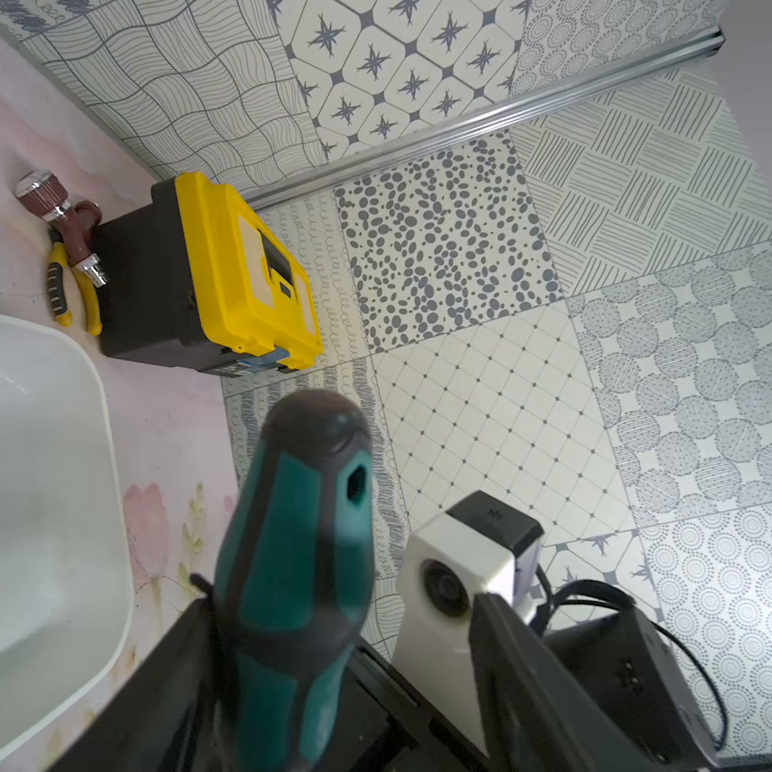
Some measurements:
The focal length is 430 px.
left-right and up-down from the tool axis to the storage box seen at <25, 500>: Left: 26.0 centimeters and down: 15.4 centimeters
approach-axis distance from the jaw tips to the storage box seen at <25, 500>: 20.8 centimeters
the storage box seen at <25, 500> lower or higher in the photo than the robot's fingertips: Higher
